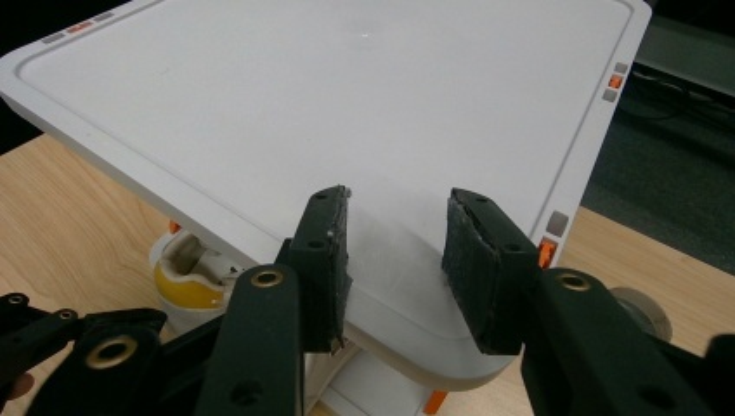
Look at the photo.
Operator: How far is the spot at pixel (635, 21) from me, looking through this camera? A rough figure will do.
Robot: 21 cm.
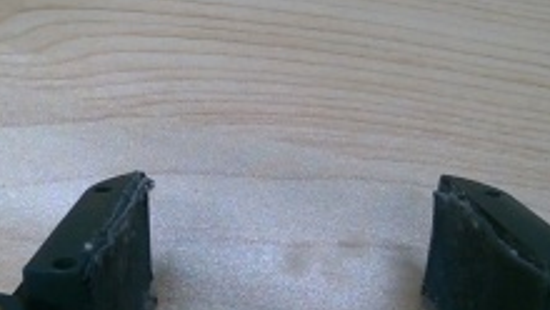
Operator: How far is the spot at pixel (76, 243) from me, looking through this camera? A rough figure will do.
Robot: 6 cm.
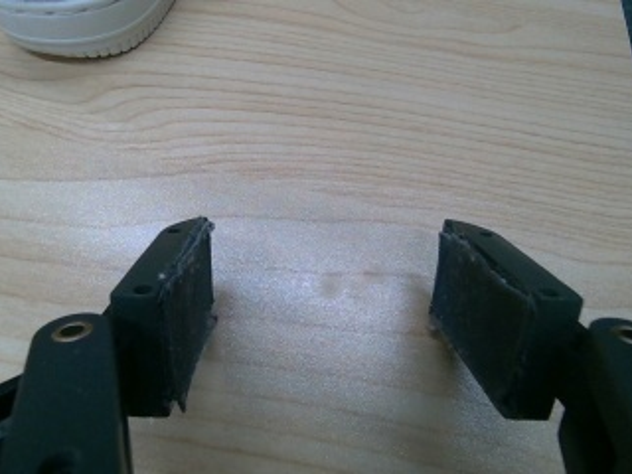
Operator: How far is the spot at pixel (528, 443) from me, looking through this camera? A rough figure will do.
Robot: 10 cm.
